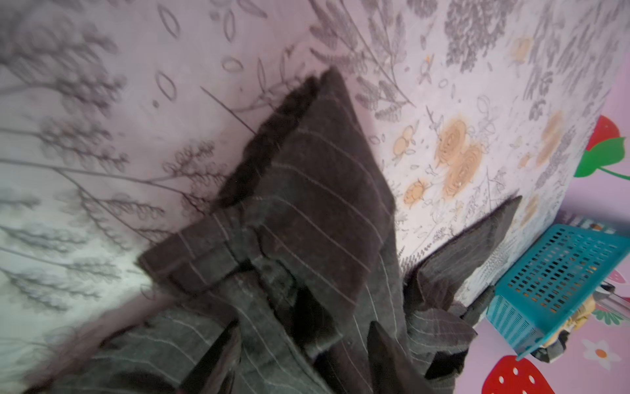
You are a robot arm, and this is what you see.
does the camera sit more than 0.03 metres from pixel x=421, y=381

Yep

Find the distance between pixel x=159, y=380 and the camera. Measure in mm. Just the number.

95

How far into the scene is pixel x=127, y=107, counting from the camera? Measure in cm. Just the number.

6

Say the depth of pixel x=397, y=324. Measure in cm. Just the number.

14

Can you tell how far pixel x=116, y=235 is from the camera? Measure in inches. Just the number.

3

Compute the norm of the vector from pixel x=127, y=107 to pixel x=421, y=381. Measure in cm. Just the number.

11

